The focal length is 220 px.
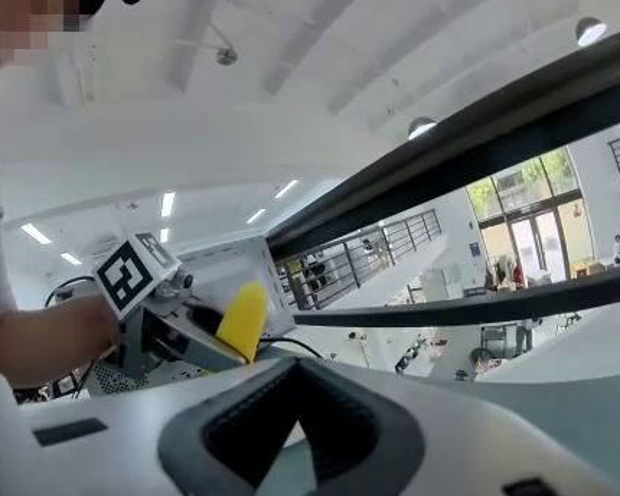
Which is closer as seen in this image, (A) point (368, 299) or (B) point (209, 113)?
(B) point (209, 113)

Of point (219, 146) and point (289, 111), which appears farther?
point (289, 111)

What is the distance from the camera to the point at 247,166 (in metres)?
2.65

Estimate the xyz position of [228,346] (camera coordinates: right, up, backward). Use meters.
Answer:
(-0.086, -0.106, -0.213)

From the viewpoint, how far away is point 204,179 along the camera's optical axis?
2268 mm

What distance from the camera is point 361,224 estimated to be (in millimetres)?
314

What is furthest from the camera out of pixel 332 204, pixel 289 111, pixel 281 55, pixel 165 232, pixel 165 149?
pixel 165 232

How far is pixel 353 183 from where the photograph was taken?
0.954 feet

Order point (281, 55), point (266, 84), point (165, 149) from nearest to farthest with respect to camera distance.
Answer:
1. point (165, 149)
2. point (281, 55)
3. point (266, 84)

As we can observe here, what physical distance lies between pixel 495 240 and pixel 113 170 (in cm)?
848.0

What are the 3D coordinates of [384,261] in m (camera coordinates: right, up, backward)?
(1.587, -0.296, -4.535)

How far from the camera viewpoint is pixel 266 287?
44.8cm

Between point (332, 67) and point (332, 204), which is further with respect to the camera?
point (332, 67)

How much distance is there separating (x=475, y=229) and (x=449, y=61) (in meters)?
4.76

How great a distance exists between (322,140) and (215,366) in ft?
13.21

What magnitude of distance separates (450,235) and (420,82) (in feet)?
15.05

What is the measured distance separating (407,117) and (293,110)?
2.95 metres

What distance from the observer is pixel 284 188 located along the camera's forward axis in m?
5.45

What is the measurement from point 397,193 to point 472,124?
0.11 meters

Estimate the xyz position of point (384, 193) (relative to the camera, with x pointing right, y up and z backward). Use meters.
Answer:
(0.093, 0.067, -0.261)

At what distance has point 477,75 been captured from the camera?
327.8cm

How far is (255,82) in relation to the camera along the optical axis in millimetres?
2733

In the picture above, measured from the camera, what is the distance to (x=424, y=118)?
2743mm
